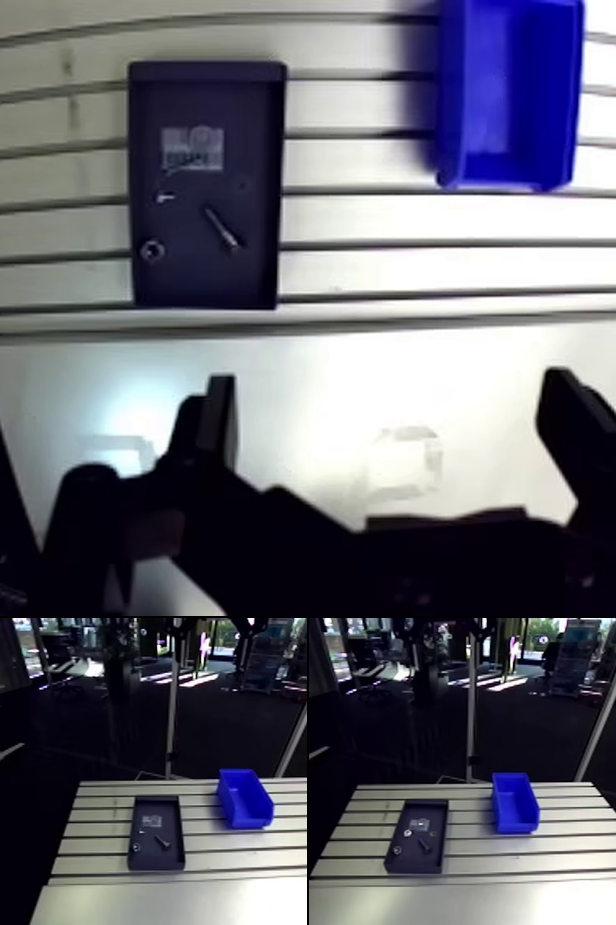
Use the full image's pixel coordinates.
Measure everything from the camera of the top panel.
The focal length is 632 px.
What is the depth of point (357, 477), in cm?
64.1
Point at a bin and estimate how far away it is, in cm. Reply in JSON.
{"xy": [510, 169], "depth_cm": 50.7}
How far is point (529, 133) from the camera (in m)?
0.511
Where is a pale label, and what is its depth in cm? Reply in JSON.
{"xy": [191, 152], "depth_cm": 51.1}
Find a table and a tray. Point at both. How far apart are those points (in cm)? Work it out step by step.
Table: at (492, 262), depth ≈ 56.6 cm
Tray: at (251, 278), depth ≈ 55.6 cm
Offset across the image ≈ 22.5 cm
Depth offset = 56.6 - 55.6 = 1.0 cm
Total distance = sqrt(offset across the image^2 + depth offset^2) = sqrt(22.5^2 + 1.0^2) = 22.5 cm
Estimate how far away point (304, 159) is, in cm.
52.5
